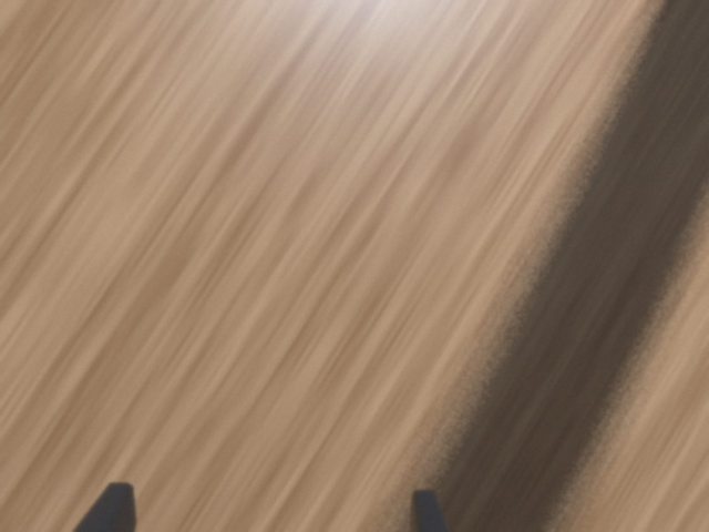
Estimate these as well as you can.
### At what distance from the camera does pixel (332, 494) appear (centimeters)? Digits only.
25.2

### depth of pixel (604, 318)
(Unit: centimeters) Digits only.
27.0

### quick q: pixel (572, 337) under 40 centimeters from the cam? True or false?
True

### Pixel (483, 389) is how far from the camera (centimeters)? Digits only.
26.2

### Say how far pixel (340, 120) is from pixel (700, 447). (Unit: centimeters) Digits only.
19.7

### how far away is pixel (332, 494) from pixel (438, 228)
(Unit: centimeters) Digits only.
10.6

